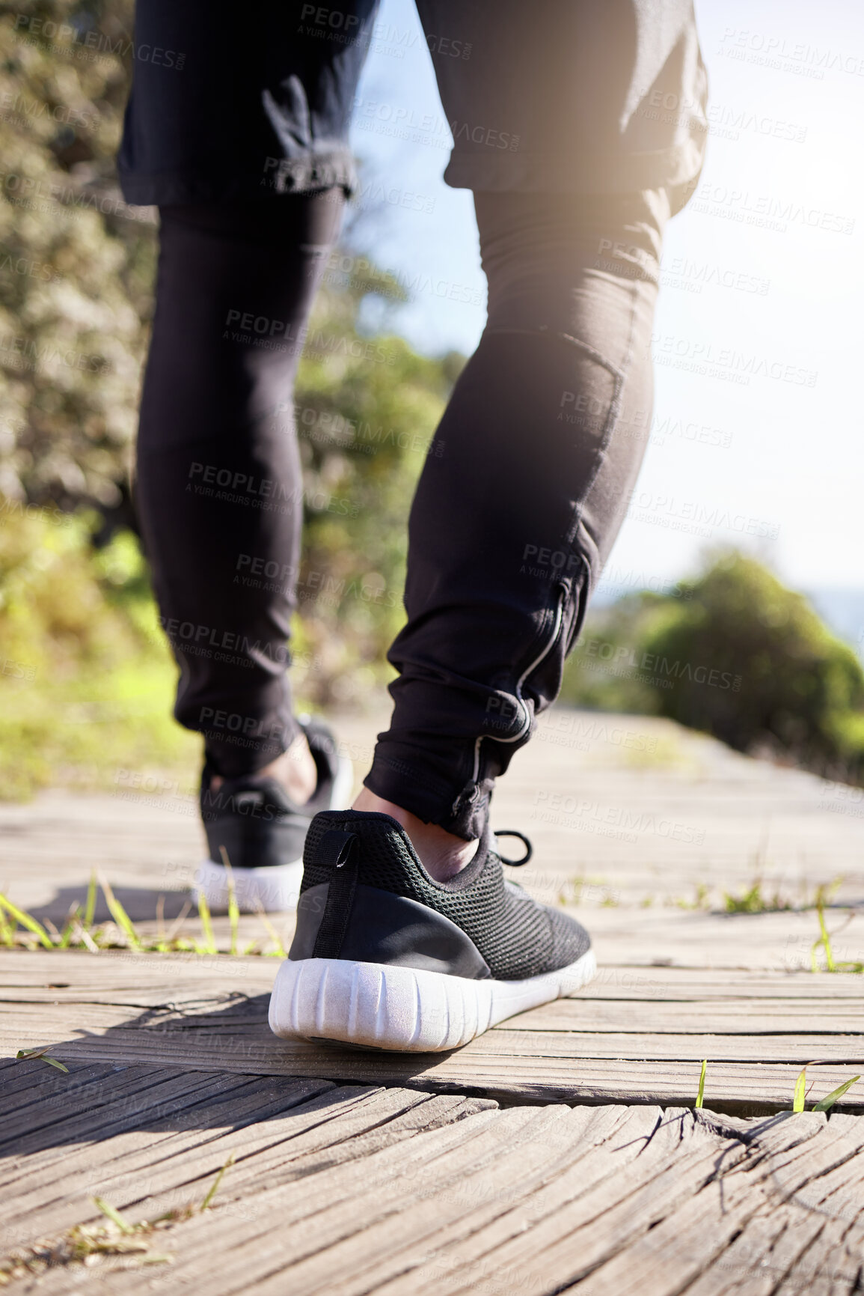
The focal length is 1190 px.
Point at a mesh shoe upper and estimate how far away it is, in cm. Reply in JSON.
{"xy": [458, 898], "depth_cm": 61.5}
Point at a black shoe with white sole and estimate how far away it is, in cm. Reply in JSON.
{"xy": [414, 945], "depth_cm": 58.6}
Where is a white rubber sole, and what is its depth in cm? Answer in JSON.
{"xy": [405, 1002], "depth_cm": 56.9}
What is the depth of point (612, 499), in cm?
62.7
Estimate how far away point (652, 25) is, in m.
0.605
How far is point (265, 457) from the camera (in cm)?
83.6
